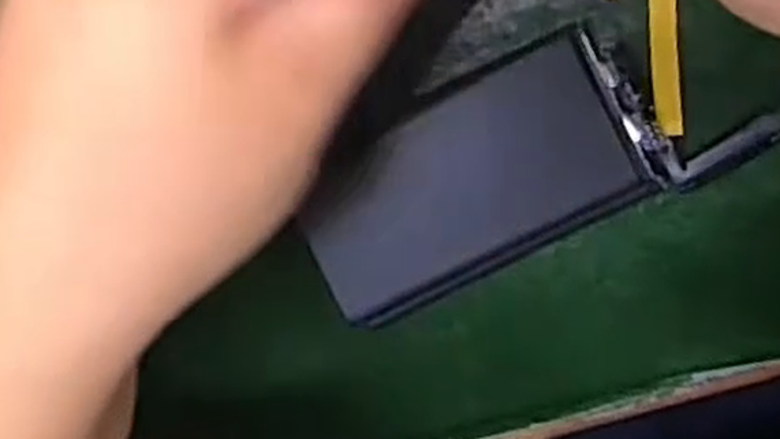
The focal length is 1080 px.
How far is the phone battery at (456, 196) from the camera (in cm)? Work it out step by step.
Edge pixels: (310, 252), (609, 108)
True size ~ 8.5 cm
Apparent size = sqrt((609 - 310)**2 + (252 - 108)**2) = 332 px
Depth = focal length * true size / apparent size = 1080 * 8.5 / 332 = 27.7 cm
